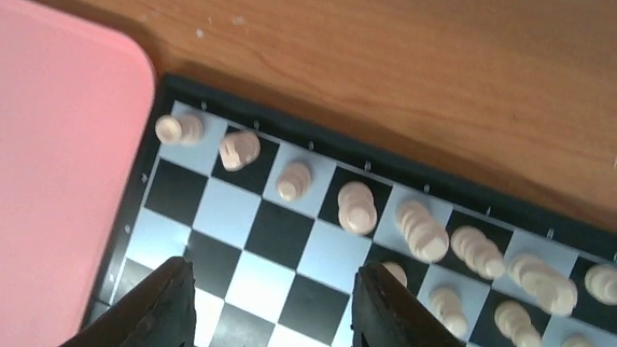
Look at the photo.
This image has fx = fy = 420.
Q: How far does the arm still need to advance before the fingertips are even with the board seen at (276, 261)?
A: 0.107 m
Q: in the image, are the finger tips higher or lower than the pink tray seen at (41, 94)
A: lower
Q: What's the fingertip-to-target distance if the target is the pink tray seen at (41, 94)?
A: 0.234 m
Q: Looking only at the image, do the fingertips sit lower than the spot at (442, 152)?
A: yes
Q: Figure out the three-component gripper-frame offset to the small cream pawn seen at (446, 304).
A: 0.083 m to the right; 0.092 m down; 0.079 m forward
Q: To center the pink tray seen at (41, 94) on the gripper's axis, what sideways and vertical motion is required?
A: 0.152 m to the left; 0.021 m down
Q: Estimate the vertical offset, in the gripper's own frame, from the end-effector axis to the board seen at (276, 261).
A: 0.091 m down
